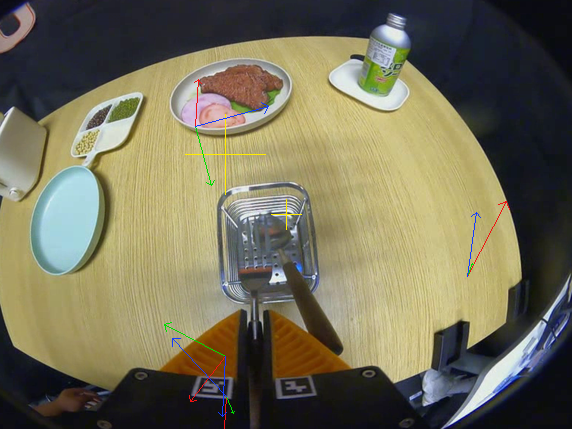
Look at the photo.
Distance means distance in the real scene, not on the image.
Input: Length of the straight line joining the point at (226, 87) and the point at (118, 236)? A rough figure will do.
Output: 32 cm
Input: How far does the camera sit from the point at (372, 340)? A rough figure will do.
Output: 25 cm
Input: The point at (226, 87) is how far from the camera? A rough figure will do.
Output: 33 cm
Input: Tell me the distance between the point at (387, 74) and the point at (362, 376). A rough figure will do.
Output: 44 cm
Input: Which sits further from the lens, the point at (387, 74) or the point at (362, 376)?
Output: the point at (387, 74)
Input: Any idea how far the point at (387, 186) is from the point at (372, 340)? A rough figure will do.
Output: 23 cm
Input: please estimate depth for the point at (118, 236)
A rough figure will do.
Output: 28 cm
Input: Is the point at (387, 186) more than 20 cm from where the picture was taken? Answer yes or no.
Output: yes
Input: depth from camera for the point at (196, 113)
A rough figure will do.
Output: 32 cm
